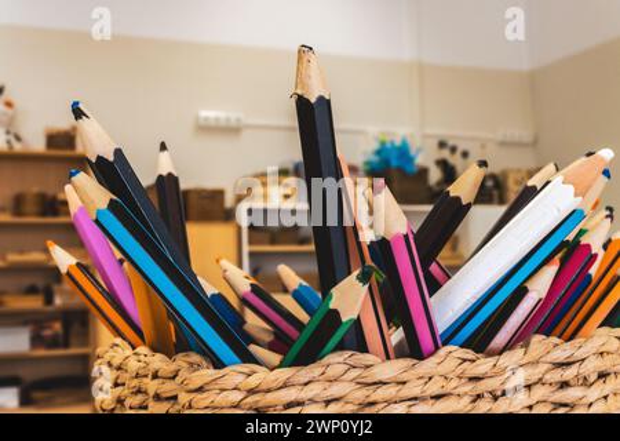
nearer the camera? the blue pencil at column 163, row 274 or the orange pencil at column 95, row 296 blue pencil
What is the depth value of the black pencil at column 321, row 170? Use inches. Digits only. 12.1
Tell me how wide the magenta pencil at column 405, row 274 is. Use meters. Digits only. 0.010
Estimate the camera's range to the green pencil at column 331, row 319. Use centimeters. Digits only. 29.9
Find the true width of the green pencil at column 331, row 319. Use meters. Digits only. 0.010
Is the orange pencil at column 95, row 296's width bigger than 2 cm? no
